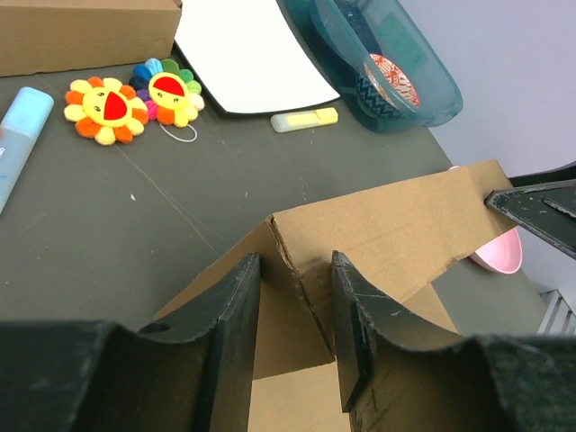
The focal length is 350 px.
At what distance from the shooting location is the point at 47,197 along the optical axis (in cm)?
26.5

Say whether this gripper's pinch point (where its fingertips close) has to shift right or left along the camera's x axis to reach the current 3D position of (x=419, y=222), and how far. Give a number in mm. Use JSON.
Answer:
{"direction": "right", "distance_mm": 75}

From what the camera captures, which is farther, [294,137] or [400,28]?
[400,28]

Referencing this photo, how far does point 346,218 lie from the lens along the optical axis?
176 mm

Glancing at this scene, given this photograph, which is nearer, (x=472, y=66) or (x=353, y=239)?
(x=353, y=239)

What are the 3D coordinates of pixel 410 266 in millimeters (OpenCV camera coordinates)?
(64, 27, 189)

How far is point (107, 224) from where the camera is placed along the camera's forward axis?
11.05 inches

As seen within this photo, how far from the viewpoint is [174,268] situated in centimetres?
29.5

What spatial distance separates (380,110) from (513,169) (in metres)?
0.31

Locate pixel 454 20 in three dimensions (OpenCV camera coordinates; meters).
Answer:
(0.307, -0.371, 0.657)

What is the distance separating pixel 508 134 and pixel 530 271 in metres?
0.27

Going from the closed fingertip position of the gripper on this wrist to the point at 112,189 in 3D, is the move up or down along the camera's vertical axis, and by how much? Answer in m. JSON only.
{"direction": "up", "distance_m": 0.042}

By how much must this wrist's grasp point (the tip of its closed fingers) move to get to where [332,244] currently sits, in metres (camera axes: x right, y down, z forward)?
(0.018, -0.006, 0.014)

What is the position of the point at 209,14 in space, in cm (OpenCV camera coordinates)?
(-10.6, -25.6, 44.2)

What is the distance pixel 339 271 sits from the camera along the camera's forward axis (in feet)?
0.40

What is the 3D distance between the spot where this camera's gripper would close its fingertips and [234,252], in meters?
0.03

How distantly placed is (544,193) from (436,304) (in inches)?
9.42

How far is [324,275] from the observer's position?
151 mm

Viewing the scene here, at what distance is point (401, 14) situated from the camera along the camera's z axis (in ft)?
2.19

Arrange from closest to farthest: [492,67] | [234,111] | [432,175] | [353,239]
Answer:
[353,239] < [432,175] < [234,111] < [492,67]

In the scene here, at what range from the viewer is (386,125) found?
566mm

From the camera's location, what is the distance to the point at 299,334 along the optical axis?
0.15 meters

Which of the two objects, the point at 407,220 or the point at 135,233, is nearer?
the point at 407,220

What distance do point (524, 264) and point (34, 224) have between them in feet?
2.56

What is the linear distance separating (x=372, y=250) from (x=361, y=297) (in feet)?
0.28

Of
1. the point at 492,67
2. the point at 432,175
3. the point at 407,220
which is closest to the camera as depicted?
the point at 407,220

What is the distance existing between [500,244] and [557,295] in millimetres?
174
